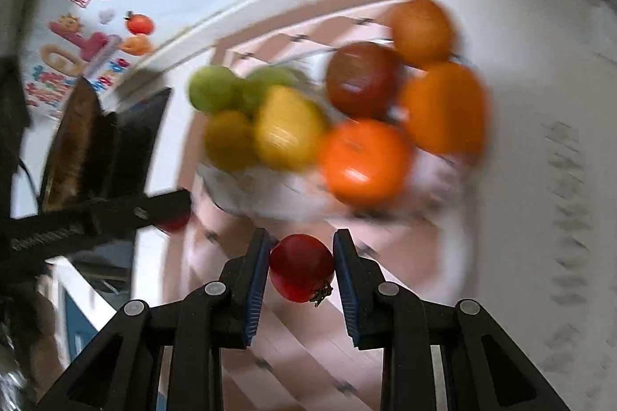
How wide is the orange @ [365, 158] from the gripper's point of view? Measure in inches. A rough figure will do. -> approximately 2 in
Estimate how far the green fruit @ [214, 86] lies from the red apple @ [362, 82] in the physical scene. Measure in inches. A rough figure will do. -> approximately 5 in
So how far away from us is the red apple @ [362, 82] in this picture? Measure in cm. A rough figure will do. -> approximately 17 cm
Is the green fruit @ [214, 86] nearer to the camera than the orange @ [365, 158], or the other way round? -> the orange
